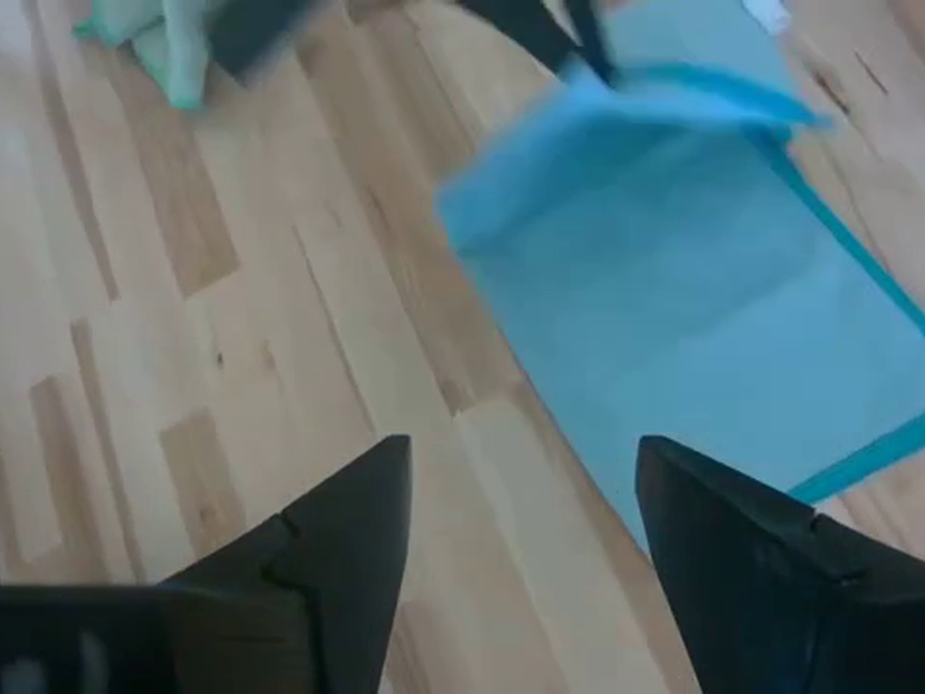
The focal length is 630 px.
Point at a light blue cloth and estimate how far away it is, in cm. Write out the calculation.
Location: (708, 320)
Edge pixels: (543, 398), (828, 212)
Size in the image = √((828 − 543)² + (398 − 212)²) = 340 px
Physical size ≈ 17.2 cm
Distance = focal length × physical size ÷ size in the image = 630 × 17.2 ÷ 340 = 31.9 cm
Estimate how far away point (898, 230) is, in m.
0.304
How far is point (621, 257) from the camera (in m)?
0.337
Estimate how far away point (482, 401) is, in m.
0.342
